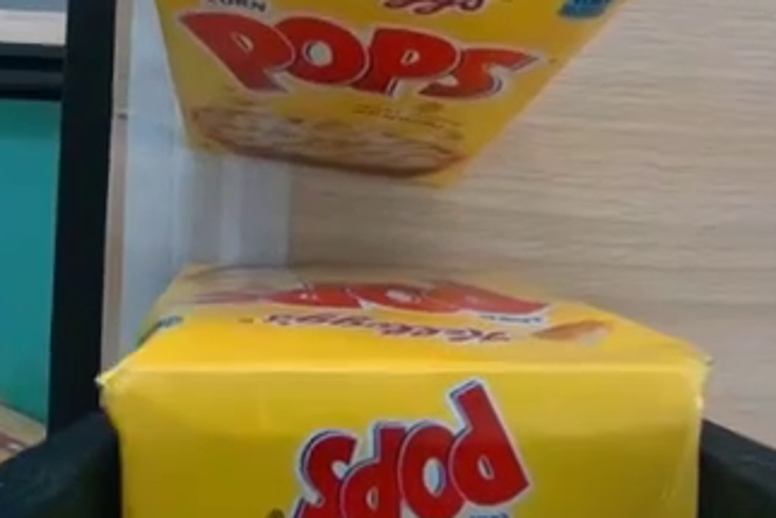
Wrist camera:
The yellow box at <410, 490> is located 1in from the end effector's fingertips.
